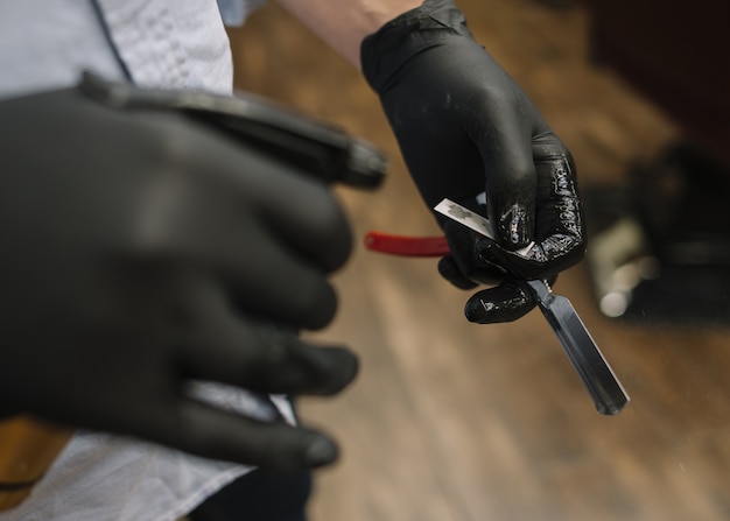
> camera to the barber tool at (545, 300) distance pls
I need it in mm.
516
